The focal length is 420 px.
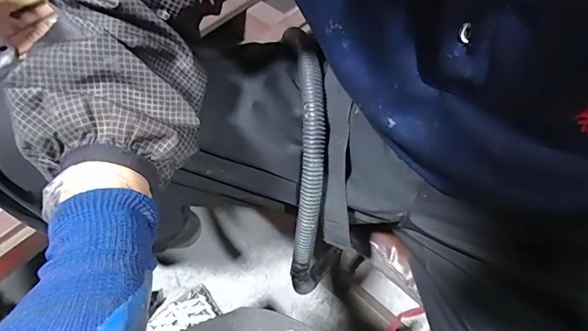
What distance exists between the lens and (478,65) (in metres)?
0.209

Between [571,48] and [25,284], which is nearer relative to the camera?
[571,48]

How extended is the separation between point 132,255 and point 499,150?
0.193 metres

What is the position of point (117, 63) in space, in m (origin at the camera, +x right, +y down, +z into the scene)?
(-0.104, -0.060, 0.245)

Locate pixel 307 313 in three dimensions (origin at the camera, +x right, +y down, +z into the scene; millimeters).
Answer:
(22, 235, 660)

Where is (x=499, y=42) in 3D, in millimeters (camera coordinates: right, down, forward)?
(97, -58, 196)

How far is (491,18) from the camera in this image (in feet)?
0.630

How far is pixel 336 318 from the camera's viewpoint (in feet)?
2.140

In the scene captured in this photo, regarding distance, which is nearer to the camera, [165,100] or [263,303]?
[165,100]

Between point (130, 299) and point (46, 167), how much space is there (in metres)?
0.117

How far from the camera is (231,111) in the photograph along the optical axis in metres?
0.347

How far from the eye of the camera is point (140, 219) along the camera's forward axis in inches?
8.68

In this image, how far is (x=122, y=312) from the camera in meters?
0.177

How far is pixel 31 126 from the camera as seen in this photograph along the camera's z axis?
23.1 centimetres

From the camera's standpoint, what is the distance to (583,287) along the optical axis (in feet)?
0.942

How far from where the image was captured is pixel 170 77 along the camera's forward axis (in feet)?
0.973

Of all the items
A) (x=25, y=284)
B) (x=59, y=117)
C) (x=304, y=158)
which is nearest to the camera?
(x=59, y=117)

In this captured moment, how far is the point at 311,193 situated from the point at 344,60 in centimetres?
15.7

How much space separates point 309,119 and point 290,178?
5.6 centimetres

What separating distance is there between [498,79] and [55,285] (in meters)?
0.229

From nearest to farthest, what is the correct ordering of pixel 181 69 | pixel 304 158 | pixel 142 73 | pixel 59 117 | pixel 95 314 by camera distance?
pixel 95 314 → pixel 59 117 → pixel 142 73 → pixel 181 69 → pixel 304 158

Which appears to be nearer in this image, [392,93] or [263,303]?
[392,93]

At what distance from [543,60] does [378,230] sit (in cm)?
31.2
